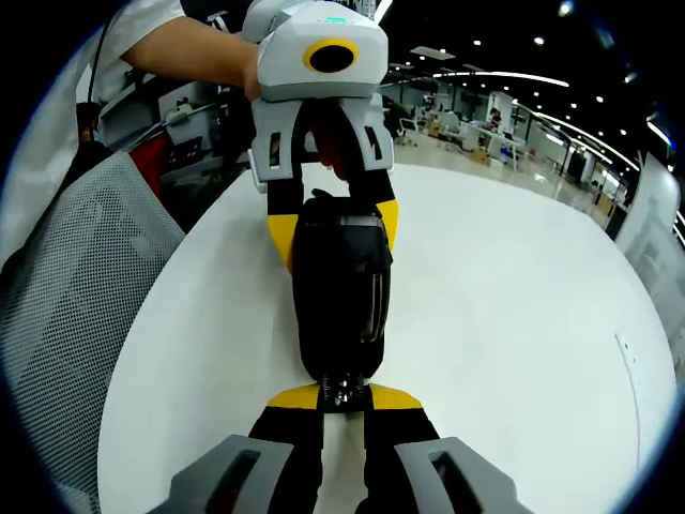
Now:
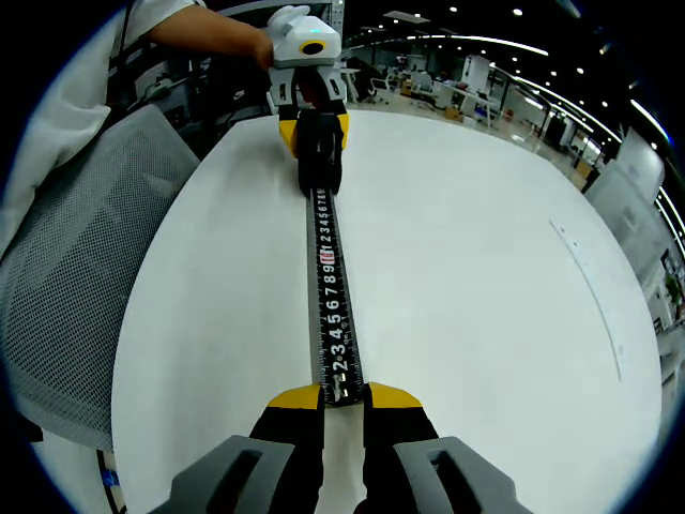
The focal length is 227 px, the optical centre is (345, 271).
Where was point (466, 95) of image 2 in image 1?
[492, 136]
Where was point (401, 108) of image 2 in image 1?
[430, 152]
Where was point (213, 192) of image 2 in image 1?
[182, 313]
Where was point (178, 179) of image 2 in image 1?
[153, 263]
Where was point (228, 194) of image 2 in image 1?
[199, 327]
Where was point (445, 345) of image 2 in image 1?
out of view
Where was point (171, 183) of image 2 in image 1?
[144, 270]
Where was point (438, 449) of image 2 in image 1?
on the gripper
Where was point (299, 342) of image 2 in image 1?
out of view
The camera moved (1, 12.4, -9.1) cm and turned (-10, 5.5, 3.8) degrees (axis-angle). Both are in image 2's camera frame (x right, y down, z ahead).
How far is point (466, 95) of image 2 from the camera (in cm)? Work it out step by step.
Match in image 1: (492, 136)
Lens distortion: too large to triangulate
Estimated depth: about 283.9 cm
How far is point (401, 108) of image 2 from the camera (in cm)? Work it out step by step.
Match in image 1: (430, 152)
Lens distortion: too large to triangulate
Estimated depth: about 288.1 cm
